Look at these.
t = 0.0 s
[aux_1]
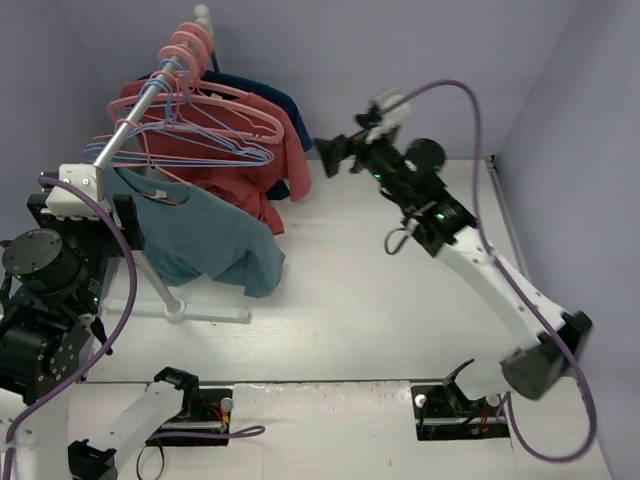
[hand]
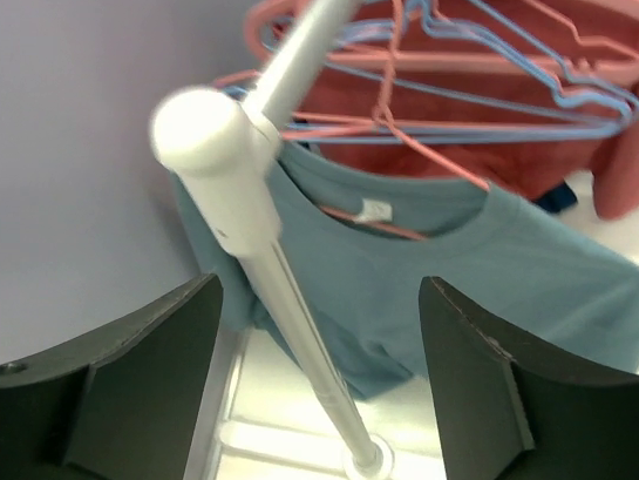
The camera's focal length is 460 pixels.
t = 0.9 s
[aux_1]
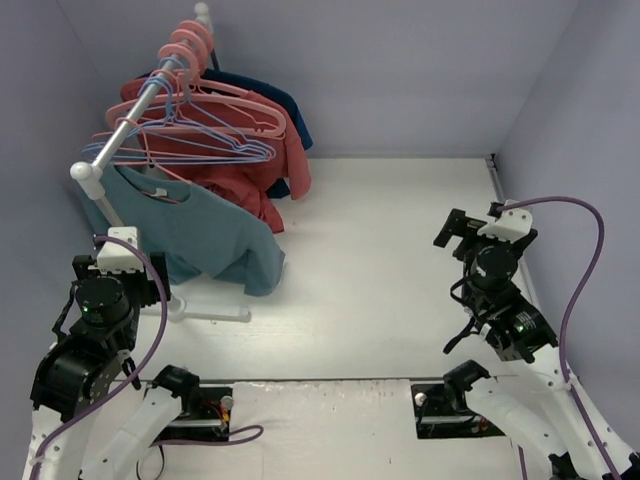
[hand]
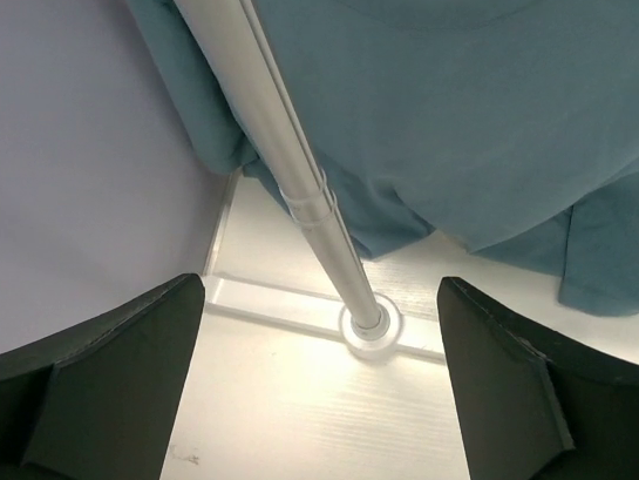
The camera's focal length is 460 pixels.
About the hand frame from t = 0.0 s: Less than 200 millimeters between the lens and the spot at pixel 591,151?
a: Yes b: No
b
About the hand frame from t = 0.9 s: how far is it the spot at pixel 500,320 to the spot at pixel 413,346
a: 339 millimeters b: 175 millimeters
a
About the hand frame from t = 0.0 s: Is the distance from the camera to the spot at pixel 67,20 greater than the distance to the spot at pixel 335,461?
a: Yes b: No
b
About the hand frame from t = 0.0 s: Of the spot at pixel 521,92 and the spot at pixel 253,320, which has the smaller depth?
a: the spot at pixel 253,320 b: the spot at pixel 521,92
b
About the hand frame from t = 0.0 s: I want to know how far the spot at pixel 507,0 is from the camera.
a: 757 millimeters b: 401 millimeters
b
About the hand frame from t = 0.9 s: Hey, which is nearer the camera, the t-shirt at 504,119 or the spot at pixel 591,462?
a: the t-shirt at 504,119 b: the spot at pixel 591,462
b
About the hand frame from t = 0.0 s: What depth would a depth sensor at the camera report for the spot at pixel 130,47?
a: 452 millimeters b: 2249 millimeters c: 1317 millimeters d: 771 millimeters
a
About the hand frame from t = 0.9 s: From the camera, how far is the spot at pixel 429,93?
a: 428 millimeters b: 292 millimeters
b
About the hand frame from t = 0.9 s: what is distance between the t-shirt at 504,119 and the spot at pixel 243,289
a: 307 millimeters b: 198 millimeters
a
